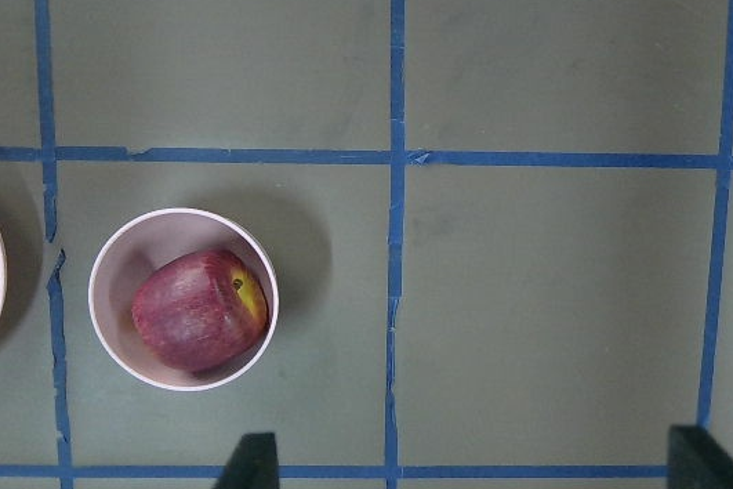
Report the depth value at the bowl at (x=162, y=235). 441 mm
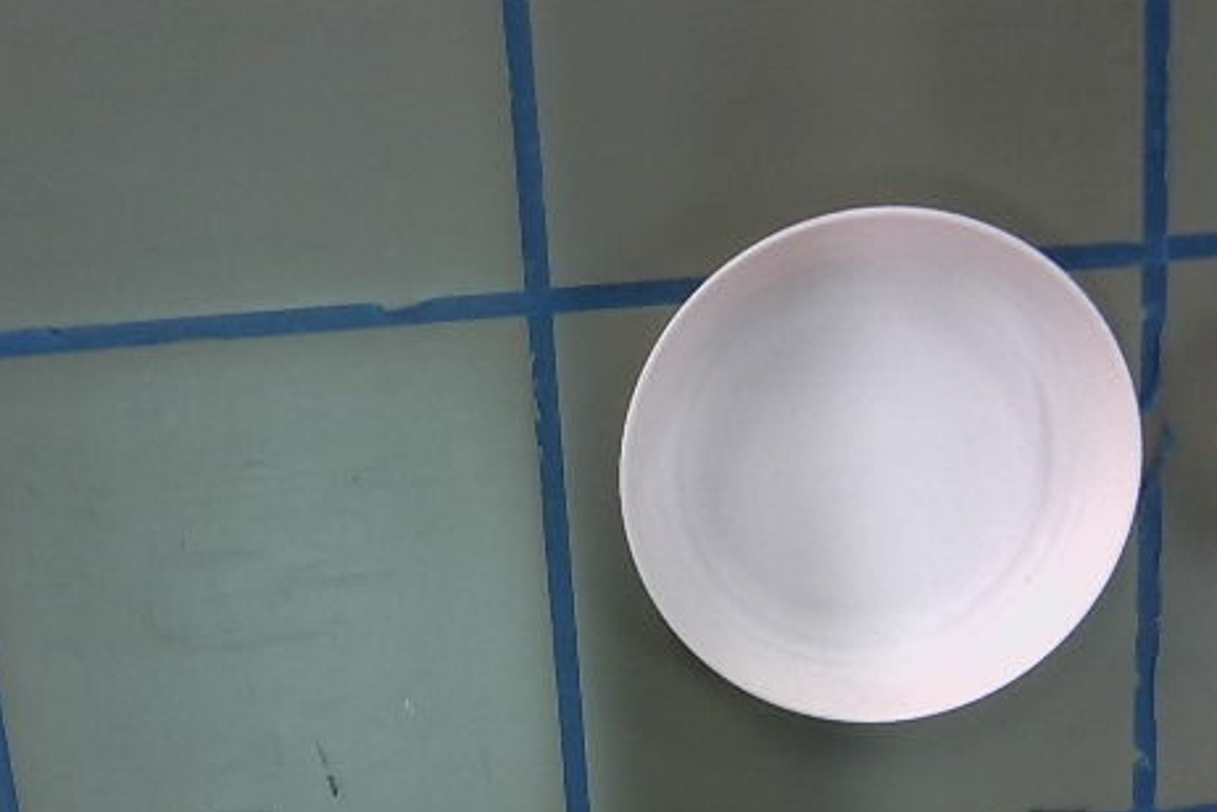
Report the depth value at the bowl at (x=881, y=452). 488 mm
